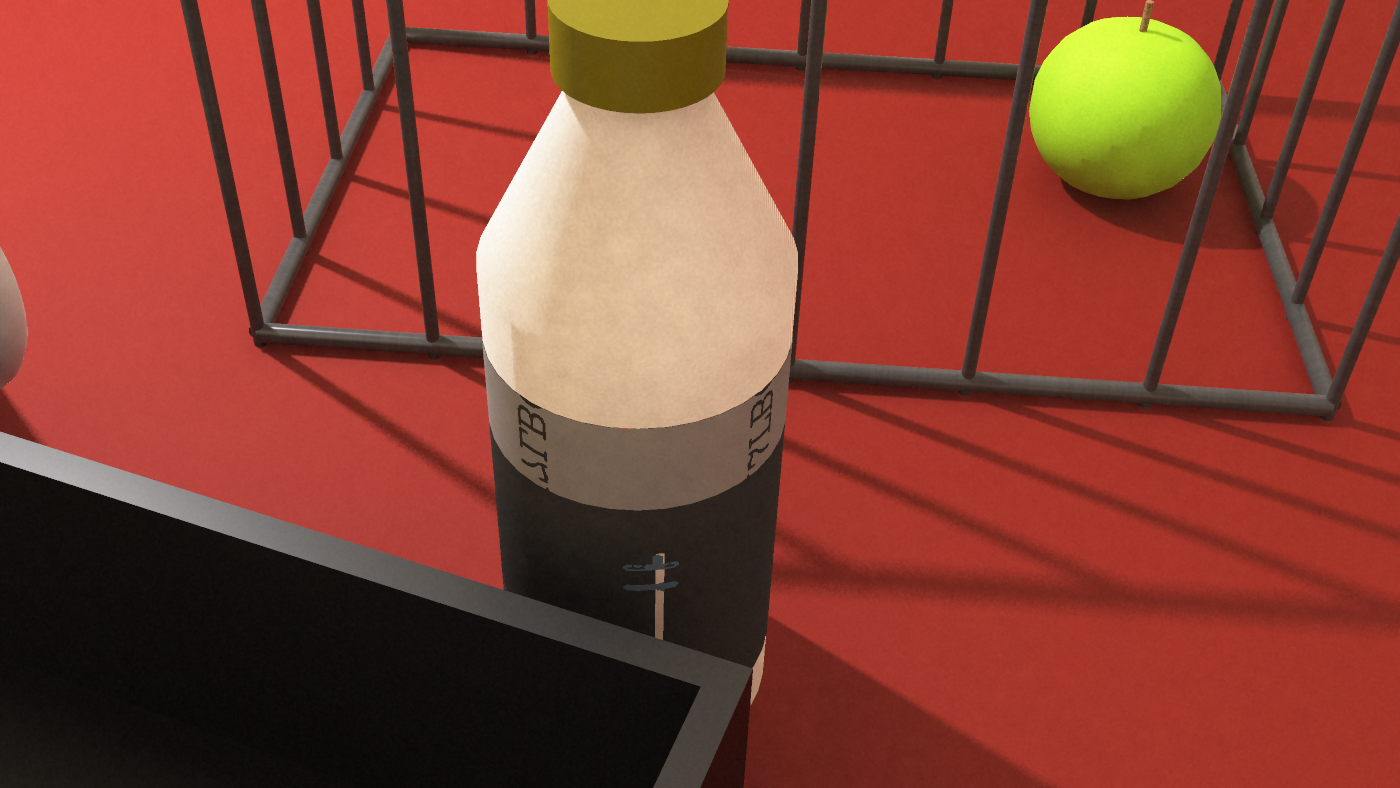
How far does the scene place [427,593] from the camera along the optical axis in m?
0.278

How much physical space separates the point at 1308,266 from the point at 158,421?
0.339 metres

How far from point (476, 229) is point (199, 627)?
210 mm

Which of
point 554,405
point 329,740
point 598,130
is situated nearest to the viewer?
point 598,130

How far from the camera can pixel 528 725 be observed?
29.1 cm

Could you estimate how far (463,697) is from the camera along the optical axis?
0.293 metres

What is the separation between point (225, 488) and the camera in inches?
15.83

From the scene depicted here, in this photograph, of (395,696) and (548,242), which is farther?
(395,696)

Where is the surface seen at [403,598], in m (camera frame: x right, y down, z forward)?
(-0.055, 0.038, 0.280)

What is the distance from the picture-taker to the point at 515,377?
0.278 meters

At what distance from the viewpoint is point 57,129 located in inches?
20.96

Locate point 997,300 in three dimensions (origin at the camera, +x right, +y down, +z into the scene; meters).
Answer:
(0.093, -0.029, 0.473)

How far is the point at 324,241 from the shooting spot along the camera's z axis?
487 millimetres

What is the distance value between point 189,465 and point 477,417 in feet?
0.257

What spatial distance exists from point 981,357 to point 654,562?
0.186 metres

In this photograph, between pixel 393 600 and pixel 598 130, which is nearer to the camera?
pixel 598 130

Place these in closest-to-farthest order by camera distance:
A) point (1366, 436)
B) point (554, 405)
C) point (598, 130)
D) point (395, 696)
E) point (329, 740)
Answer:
point (598, 130)
point (554, 405)
point (395, 696)
point (329, 740)
point (1366, 436)

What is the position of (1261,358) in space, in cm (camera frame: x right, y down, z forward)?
(16.9, -1.1, 45.5)

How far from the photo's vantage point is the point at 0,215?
1.616 ft

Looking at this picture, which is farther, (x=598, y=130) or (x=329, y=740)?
(x=329, y=740)

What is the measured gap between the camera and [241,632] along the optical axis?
308 mm

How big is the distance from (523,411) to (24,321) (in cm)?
16.6

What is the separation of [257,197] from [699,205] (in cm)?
28.8
